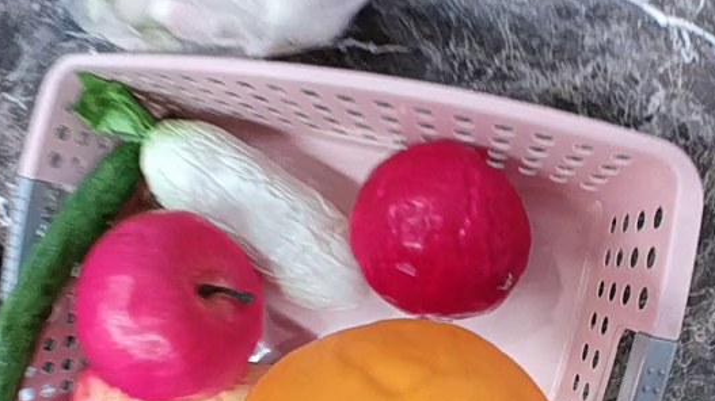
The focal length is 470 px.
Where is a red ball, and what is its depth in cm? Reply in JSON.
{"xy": [438, 228], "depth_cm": 15.8}
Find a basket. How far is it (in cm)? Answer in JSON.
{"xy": [372, 92], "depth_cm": 15.8}
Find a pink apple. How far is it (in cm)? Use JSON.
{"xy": [168, 309], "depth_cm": 14.0}
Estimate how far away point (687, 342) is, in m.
0.204
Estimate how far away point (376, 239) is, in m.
0.169
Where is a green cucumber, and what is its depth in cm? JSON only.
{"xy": [33, 301], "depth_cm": 17.5}
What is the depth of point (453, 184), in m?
0.159
